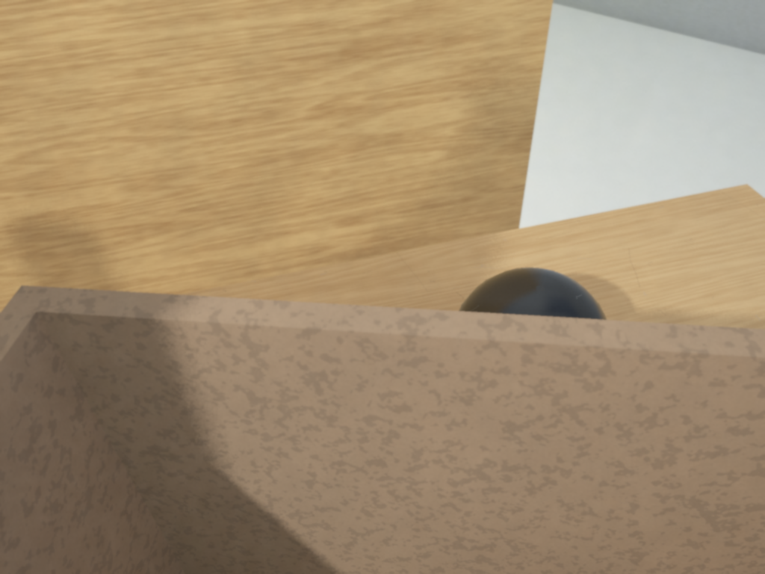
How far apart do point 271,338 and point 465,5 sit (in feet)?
1.549

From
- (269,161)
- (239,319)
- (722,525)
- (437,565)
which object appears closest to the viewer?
(239,319)

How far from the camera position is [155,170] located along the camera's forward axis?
0.539m

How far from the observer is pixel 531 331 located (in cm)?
11.1

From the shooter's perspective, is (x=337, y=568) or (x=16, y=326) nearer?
(x=16, y=326)

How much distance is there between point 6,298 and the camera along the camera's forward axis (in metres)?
0.583

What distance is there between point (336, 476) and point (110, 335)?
5.9cm

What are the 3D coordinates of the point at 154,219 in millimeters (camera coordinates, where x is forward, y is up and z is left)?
(569, 61, 204)

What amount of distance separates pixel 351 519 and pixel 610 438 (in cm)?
7.0

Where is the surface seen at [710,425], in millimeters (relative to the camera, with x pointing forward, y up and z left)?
(118, -26, -61)

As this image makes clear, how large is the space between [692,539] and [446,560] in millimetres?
61

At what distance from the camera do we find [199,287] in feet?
2.076

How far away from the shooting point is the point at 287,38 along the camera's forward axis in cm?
49.5

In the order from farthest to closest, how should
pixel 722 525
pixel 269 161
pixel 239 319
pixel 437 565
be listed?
pixel 269 161 → pixel 437 565 → pixel 722 525 → pixel 239 319

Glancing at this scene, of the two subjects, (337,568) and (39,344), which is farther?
(337,568)

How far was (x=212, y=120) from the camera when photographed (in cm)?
52.3

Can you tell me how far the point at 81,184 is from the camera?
1.738 ft

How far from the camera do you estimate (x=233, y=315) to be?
11.6 centimetres

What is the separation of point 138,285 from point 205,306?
0.535 meters

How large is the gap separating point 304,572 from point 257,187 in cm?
43.6

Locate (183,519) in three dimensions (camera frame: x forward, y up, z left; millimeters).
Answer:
(171, -62, 53)

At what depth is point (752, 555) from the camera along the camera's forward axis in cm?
14.9
